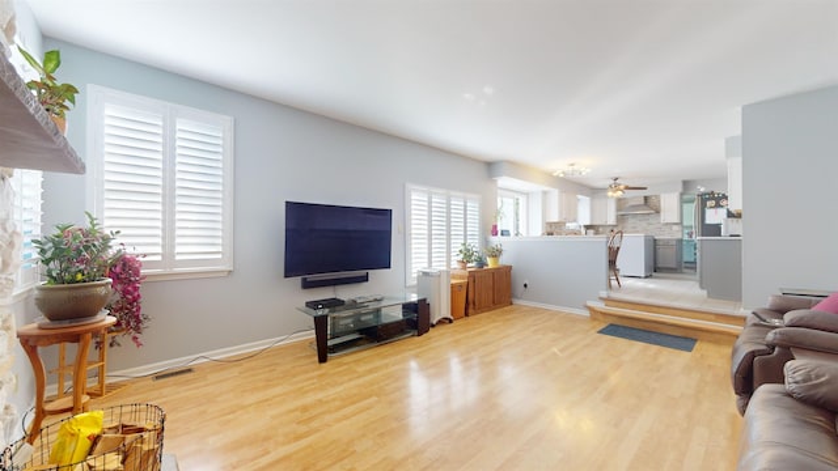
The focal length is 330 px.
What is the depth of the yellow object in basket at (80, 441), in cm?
101.3
